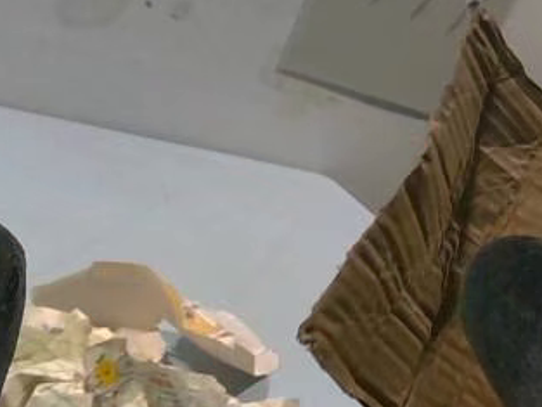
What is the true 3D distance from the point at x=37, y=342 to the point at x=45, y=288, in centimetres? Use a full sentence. The point at x=37, y=342 and the point at x=45, y=288 are 9.2 cm apart.
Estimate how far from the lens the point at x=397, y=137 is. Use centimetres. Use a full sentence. The estimated depth of the point at x=397, y=137 from the camera is 100.8 cm.
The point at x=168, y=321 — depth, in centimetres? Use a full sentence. Measured from the camera, the point at x=168, y=321 is 37.9 cm away.
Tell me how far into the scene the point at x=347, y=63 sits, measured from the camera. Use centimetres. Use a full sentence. The camera sees the point at x=347, y=63 at a depth of 93.4 cm.
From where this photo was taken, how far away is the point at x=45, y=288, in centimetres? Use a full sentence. The z-distance from the camera to the point at x=45, y=288 is 37.4 cm.
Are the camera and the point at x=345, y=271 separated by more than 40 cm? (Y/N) N
